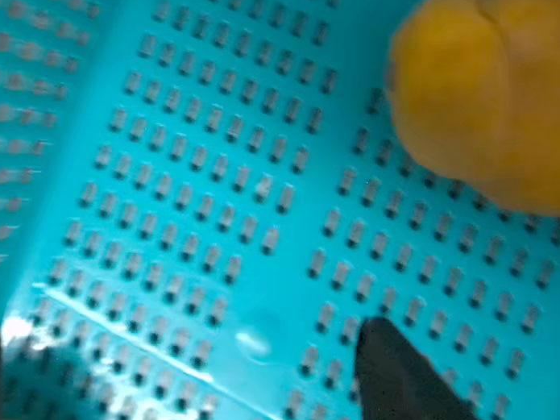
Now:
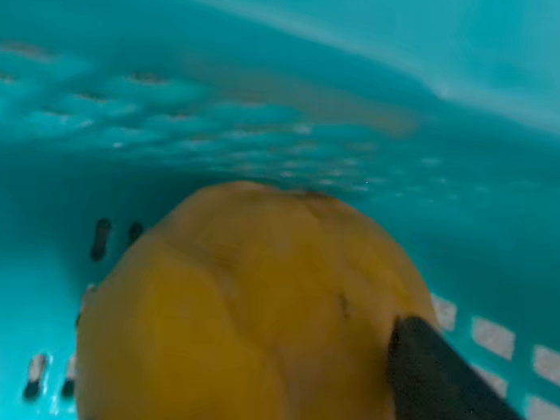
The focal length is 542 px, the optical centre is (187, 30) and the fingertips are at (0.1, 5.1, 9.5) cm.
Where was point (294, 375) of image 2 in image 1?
[514, 45]
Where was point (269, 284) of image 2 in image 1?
[509, 1]
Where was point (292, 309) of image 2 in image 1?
[523, 15]
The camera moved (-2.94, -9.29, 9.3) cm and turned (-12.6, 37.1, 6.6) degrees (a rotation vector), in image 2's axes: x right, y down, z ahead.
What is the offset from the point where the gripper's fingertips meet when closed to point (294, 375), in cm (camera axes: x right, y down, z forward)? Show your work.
Match in image 1: (514, 45)
Lens distortion: small
With the camera's turn undone = (514, 45) rotated by (12.6, -37.1, -6.6) degrees = (125, -87)
Shift in y = -87 - 375 = -462 px
Pixels from centre = -87 - 30 = -117 px
Depth = (focal length * move down - pixels from centre * move ahead) / shift = (542 * (-9.29) - (-117) * 9.3) / (-462) = (-5035.18 - (-1088.1)) / (-462) = -3947.08 / (-462) = 8.5 cm
Right of the camera: about 1.7 cm
Down from the camera: about 5.1 cm
Offset = (right, down, depth) - fingertips = (1.7, 5.1, 8.5) - (0.1, 5.1, 9.5) = (1.6, 0.0, -1.0) cm
If I closed now, would that point be between the fingertips? yes
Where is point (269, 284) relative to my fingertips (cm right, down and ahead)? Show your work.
Match in image 1: (509, 1)
Lens distortion: small
With the camera's turn undone = (509, 1) rotated by (12.6, -37.1, -6.6) degrees = (118, -127)
Shift in y = -127 - 284 = -411 px
Pixels from centre = -127 - 30 = -157 px
Depth = (focal length * move down - pixels from centre * move ahead) / shift = (542 * (-9.29) - (-157) * 9.3) / (-411) = (-5035.18 - (-1460.1)) / (-411) = -3575.08 / (-411) = 8.7 cm
Right of the camera: about 1.3 cm
Down from the camera: about 3.8 cm
Offset = (right, down, depth) - fingertips = (1.3, 3.8, 8.7) - (0.1, 5.1, 9.5) = (1.2, -1.3, -0.8) cm
If I closed now, would that point be between the fingertips? maybe
